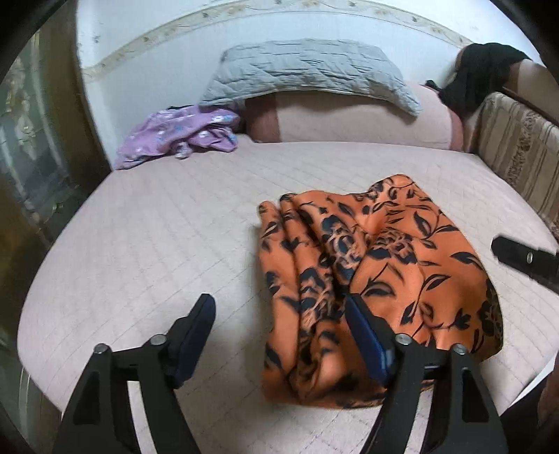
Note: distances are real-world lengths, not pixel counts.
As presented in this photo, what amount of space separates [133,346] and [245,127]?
677 mm

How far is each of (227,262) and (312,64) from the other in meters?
0.54

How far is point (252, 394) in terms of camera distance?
0.15 meters

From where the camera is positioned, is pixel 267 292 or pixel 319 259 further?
pixel 267 292

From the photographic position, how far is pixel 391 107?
495 millimetres

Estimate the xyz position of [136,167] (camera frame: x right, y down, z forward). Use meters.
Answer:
(-0.447, -0.224, 0.534)

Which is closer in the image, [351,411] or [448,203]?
[351,411]

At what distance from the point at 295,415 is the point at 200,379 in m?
0.09

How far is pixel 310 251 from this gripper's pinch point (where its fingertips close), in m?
0.06

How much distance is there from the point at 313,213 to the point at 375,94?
0.54 meters

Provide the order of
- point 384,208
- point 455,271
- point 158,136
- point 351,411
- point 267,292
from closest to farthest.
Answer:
point 351,411 < point 455,271 < point 267,292 < point 384,208 < point 158,136

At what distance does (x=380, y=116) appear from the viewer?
51.9 centimetres

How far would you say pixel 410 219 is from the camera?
217 millimetres

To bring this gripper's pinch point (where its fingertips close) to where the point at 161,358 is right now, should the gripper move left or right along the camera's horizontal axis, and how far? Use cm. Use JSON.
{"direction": "left", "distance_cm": 4.4}

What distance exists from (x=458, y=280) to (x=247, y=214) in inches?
11.41

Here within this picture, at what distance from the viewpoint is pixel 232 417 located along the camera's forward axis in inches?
5.11

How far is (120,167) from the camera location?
546mm

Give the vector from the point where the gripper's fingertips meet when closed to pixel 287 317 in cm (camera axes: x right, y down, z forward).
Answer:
(0.6, 1.9, 1.0)

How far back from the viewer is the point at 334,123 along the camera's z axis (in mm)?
550

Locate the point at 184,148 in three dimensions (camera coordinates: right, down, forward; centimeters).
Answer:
(-25.4, -24.7, 50.3)

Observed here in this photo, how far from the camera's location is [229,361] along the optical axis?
16.9 centimetres

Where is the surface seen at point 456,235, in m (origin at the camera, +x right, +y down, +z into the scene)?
(0.207, -0.004, 0.186)

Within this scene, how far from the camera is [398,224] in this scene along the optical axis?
0.701ft

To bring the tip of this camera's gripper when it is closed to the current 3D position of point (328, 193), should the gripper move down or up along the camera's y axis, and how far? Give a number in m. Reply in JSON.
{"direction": "up", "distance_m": 0.088}

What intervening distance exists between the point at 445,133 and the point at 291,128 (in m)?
0.56

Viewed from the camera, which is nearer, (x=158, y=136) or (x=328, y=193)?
(x=328, y=193)

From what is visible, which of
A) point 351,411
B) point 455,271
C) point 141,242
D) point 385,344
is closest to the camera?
point 385,344
